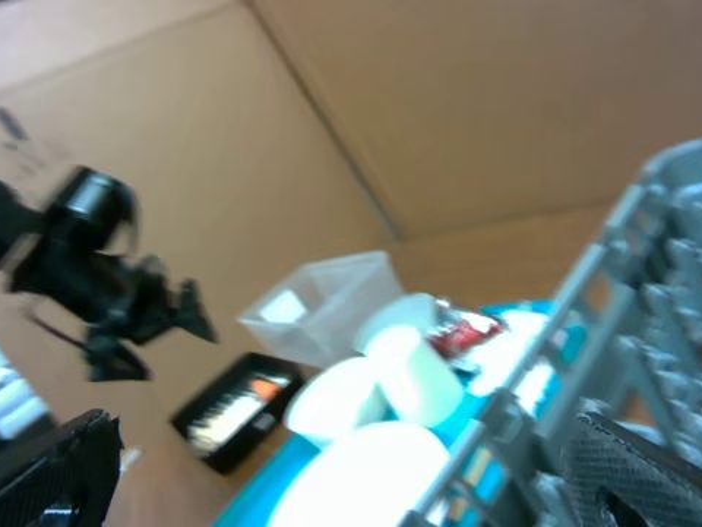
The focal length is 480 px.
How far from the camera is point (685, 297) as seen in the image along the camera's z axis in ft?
1.253

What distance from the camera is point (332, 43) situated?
2.958ft

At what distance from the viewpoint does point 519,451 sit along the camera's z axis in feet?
0.985

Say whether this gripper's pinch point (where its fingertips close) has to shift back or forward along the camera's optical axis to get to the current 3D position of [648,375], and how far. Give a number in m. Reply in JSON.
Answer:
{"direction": "forward", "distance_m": 0.192}

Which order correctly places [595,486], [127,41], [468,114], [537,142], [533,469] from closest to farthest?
[595,486], [533,469], [537,142], [468,114], [127,41]

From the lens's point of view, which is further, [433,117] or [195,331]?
[433,117]

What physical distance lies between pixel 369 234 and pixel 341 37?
45.2 cm

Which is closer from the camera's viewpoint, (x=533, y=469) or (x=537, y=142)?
(x=533, y=469)

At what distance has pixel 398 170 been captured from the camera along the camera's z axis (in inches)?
38.68

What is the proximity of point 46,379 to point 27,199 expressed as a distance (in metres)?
0.317

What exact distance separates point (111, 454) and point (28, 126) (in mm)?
940

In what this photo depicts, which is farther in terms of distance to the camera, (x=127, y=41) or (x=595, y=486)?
(x=127, y=41)

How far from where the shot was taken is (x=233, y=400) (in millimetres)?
827

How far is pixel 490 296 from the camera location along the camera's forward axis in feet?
2.121

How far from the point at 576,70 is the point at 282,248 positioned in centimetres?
66.0

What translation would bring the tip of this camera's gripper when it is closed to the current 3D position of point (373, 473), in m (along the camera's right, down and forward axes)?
(0.024, 0.165, 0.357)

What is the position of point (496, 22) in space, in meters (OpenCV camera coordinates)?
(0.195, -0.324, 0.636)

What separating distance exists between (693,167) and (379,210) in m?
0.726

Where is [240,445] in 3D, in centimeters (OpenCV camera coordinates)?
(-14.8, 24.4, 63.2)

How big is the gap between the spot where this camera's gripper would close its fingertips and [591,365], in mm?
299

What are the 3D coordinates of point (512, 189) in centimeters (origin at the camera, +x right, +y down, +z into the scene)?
(26.7, -12.2, 78.8)

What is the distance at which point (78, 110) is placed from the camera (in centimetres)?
85.9

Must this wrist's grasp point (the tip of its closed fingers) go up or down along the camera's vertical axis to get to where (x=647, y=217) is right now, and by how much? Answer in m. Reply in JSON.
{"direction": "up", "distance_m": 0.076}

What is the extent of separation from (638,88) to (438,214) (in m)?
0.452

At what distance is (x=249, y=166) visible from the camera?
101.8 cm

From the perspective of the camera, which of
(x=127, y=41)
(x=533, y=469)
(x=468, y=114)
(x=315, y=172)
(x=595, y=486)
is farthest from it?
(x=315, y=172)

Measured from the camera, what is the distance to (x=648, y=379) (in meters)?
0.287
